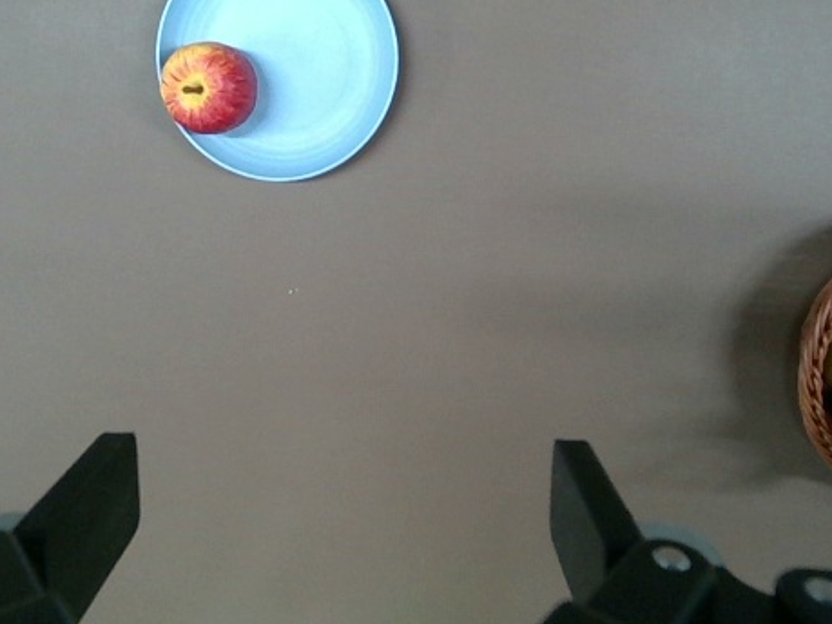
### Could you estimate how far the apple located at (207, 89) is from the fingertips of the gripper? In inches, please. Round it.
17 in

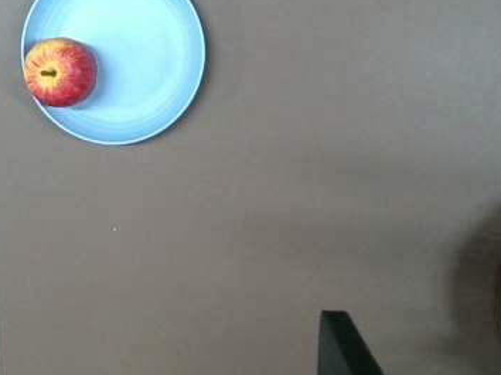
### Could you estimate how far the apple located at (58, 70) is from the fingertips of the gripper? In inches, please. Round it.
17 in

